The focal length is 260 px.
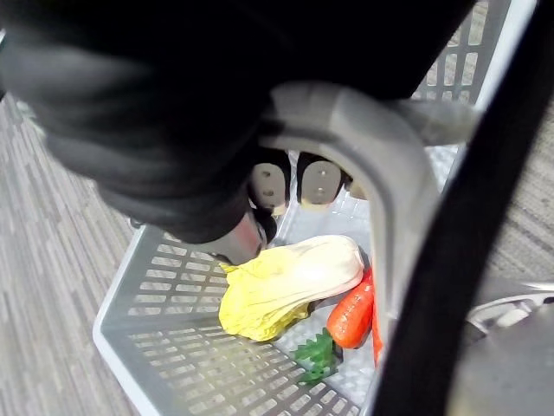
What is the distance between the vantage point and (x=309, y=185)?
0.094 m

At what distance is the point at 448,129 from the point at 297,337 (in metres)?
0.293

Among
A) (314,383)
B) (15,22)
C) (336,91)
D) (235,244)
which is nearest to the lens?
(15,22)

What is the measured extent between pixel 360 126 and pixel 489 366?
0.181 metres

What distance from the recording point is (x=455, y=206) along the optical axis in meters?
0.070

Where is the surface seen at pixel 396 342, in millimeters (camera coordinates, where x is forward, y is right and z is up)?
(70, 34, -33)

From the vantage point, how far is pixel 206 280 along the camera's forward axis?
334mm

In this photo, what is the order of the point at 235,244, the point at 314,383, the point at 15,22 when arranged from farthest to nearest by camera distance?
the point at 314,383
the point at 235,244
the point at 15,22

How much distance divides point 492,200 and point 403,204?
37 mm

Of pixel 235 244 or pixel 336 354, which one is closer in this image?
pixel 235 244

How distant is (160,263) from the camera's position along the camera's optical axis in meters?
0.303

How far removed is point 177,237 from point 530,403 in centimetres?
20.3

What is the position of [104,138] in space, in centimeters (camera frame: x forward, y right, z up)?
(5.0, -3.2, 1.5)

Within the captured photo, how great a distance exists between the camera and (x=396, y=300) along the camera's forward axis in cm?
7.0

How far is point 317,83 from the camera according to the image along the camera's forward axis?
0.060m

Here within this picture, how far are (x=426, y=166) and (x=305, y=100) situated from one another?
0.105ft

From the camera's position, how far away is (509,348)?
16.2 cm

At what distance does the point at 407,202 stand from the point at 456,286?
3.8 cm

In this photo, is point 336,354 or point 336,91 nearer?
point 336,91

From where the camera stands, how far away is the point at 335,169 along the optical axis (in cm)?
8.7

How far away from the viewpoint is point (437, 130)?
7.1 centimetres

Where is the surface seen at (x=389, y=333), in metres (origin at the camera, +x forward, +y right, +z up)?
(0.074, 0.033, -0.032)

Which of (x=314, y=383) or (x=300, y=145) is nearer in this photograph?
(x=300, y=145)
